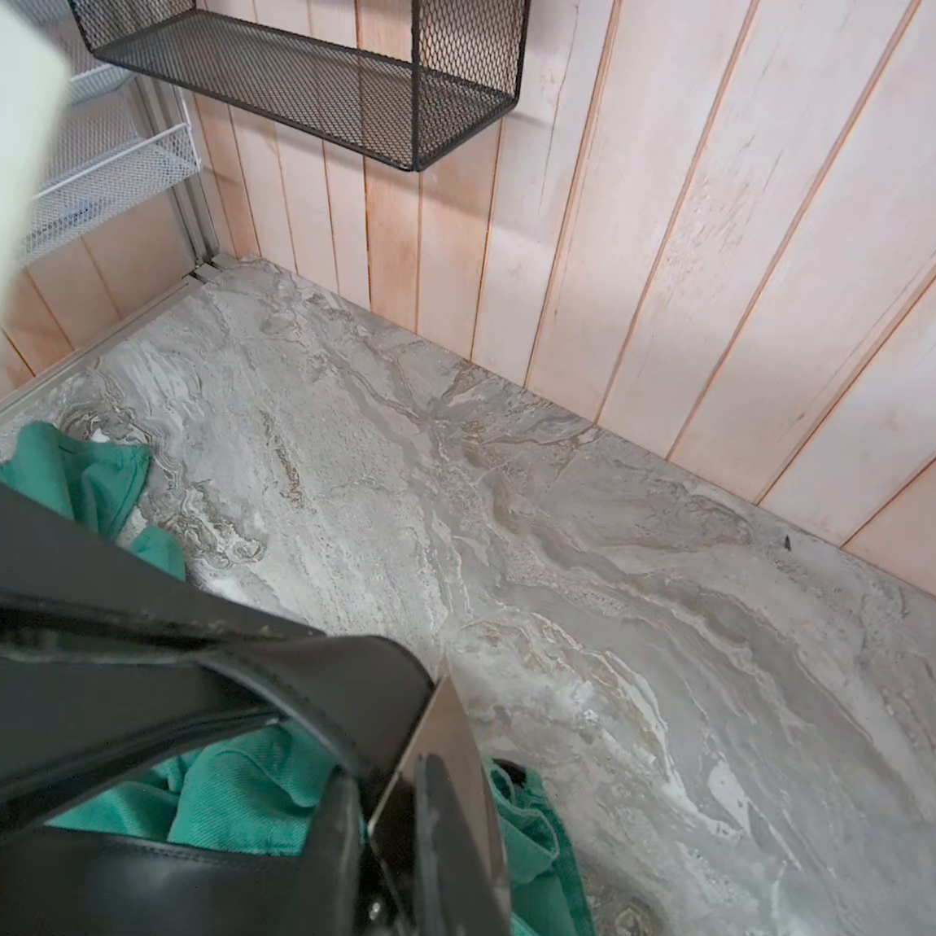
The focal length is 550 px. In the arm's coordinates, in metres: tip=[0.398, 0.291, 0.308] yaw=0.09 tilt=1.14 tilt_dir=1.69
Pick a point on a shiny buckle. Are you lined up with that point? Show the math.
Shiny buckle: at (435, 760)
Going straight down, the gripper lands at: (425, 905)
Offset right in the picture ≈ 0.006 m
Offset up in the picture ≈ 0.003 m
Picture right, in the arm's axes = (cos(yaw), sin(yaw)) = (cos(0.09), sin(0.09)) = (0.996, 0.090)
Picture up, in the arm's axes = (-sin(yaw), cos(yaw)) = (-0.090, 0.996)
Move = offset right * picture right + offset up * picture up = 0.006 * (0.996, 0.090) + 0.003 * (-0.090, 0.996) = (0.006, 0.004) m
Target = tip + move = (0.398, 0.291) + (0.006, 0.004) = (0.404, 0.295) m
Distance to move = sqrt(0.006^2 + 0.004^2) = 0.007 m
Lined up (within 0.02 m)? 0.007 < 0.02, so yes
